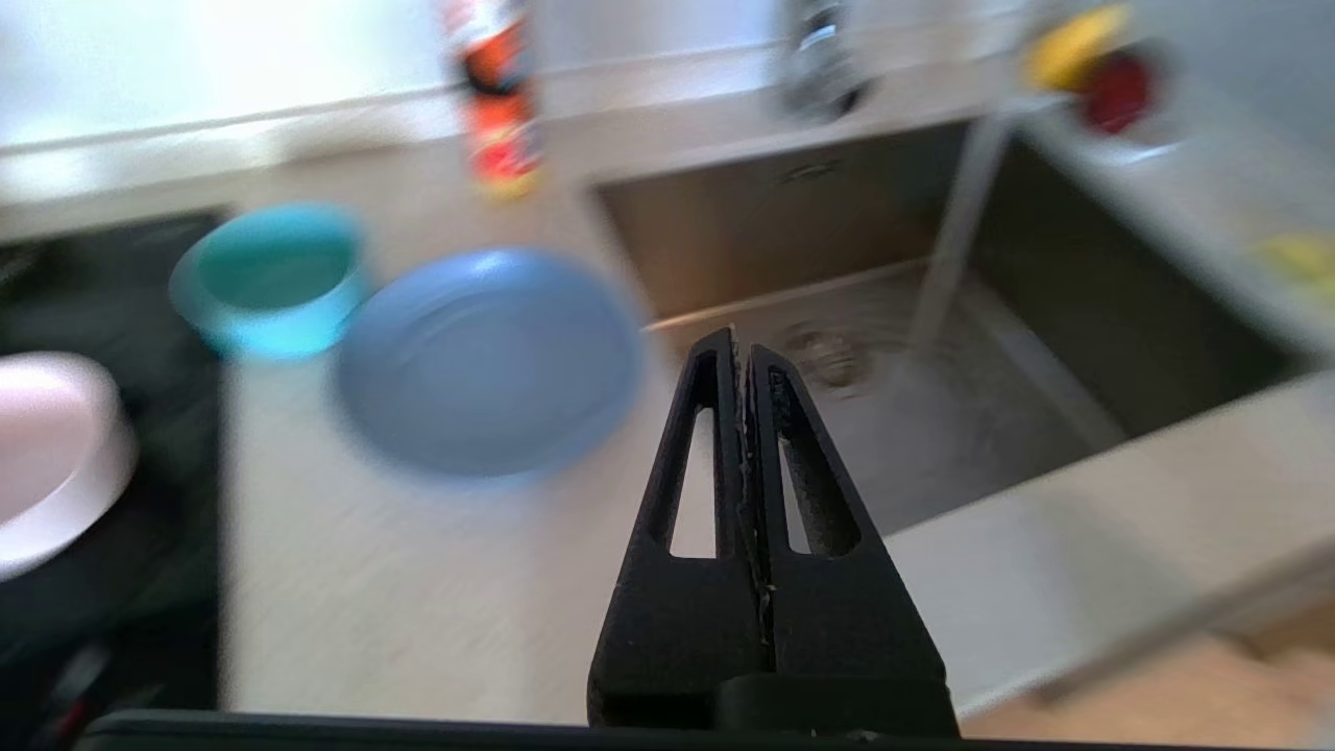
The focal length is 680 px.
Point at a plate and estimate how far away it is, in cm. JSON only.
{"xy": [487, 361], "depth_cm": 49.9}
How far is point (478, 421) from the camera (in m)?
0.461
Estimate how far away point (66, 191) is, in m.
0.578
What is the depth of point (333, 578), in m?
0.382
